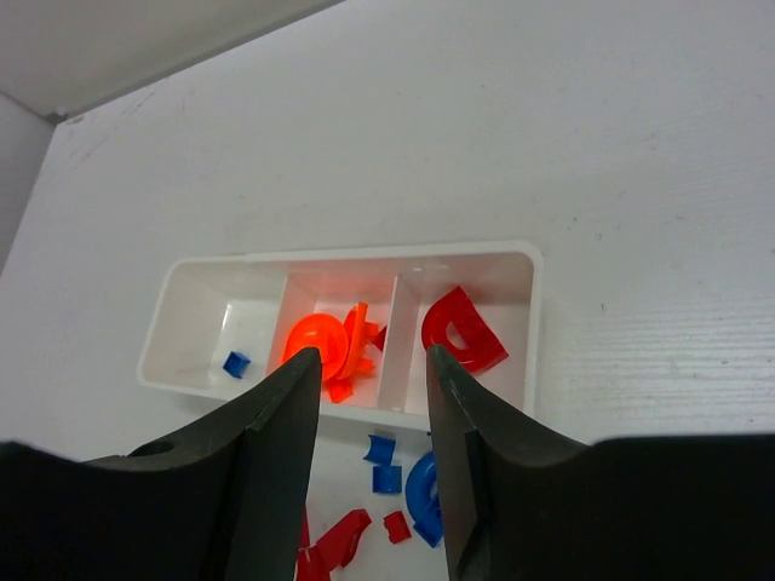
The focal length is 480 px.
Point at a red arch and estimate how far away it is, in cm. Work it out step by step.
Position in the image: (463, 329)
Edges: (434, 305), (481, 372)
Size in pixels = √((481 - 434)² + (372 - 305)²) = 82 px
Real size ≈ 4.9 cm
Distance = focal length · real size / size in pixels = 480 · 4.9 / 82 = 28.7 cm
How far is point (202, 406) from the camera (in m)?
0.386
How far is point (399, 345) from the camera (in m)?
0.294
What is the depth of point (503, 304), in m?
0.295
